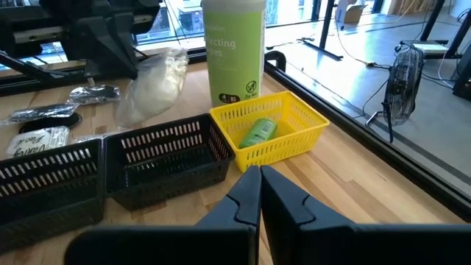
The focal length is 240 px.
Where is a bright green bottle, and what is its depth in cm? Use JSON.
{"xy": [234, 17], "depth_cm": 35.8}
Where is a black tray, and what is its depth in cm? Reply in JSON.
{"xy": [169, 157], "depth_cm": 37.0}
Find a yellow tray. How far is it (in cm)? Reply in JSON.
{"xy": [280, 107], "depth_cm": 43.0}
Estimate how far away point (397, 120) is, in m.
1.719
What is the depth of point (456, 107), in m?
2.131
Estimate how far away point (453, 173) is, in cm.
149.6
